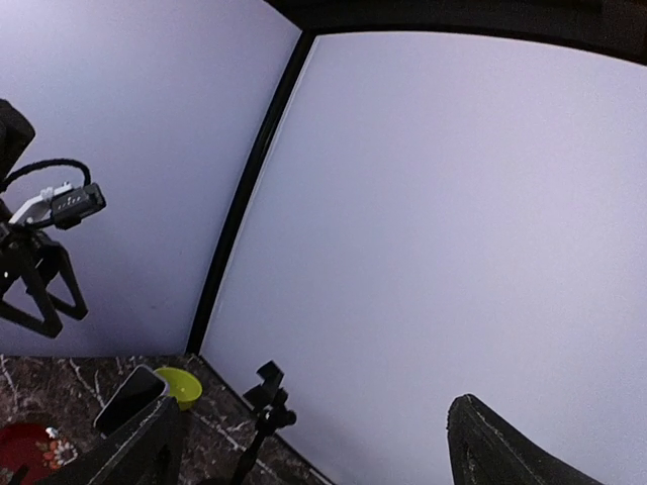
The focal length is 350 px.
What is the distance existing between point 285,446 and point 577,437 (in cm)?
55.9

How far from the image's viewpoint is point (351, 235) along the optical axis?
2.215 feet

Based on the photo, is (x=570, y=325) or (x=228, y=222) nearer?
(x=570, y=325)

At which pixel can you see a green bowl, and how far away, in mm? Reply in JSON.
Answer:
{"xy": [180, 384], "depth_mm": 676}

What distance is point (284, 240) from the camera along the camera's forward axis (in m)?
0.784

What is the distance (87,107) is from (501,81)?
2.540 ft

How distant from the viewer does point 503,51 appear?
1.678ft

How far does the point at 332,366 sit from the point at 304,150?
48.2 centimetres

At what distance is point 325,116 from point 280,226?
0.276 m

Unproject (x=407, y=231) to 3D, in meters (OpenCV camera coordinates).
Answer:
(0.167, -0.021, 0.602)

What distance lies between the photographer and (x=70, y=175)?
0.553 meters

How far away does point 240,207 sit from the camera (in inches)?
34.50

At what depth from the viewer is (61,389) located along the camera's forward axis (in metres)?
0.504

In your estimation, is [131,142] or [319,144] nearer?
[131,142]

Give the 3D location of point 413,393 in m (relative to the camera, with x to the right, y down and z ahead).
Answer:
(0.172, 0.259, 0.544)

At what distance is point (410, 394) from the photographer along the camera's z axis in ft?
1.793

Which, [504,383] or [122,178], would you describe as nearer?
[504,383]

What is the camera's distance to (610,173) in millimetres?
389
